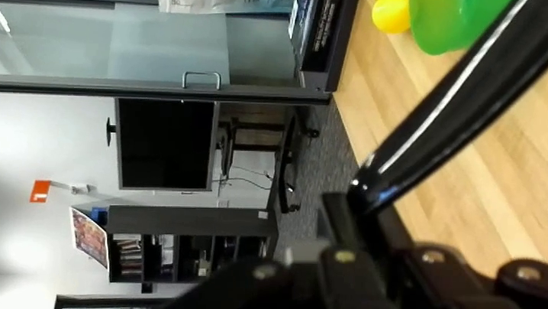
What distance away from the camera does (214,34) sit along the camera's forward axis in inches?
160.74

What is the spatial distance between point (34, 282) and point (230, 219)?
1.985 meters

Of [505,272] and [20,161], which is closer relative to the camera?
[505,272]

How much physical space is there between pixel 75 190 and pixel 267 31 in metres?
2.072

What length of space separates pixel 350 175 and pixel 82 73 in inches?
72.96

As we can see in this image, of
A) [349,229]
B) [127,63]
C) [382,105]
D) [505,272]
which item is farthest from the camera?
[127,63]

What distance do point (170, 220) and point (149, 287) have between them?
823 mm

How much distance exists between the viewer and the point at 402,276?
0.129 m

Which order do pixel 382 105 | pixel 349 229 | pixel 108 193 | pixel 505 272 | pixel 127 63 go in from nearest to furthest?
pixel 505 272
pixel 349 229
pixel 382 105
pixel 127 63
pixel 108 193

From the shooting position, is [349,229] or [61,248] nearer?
[349,229]

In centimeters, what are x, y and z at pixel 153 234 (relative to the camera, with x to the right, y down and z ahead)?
(-113.1, 74.5, 517.0)

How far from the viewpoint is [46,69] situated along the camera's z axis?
3427 millimetres

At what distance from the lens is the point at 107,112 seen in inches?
167.67

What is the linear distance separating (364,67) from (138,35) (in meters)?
3.332

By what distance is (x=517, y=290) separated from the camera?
114 mm

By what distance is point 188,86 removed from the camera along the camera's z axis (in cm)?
370.3

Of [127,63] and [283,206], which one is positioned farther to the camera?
[283,206]

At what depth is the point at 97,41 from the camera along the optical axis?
369.9 centimetres

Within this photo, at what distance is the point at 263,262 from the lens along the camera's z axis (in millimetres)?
120

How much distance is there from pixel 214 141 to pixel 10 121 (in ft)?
5.049

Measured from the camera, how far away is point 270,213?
562.2 centimetres

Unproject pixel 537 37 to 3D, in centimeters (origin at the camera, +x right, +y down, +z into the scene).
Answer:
(4.9, -2.2, 10.6)

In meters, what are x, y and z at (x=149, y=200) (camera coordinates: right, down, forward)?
(-1.179, 0.436, 5.235)
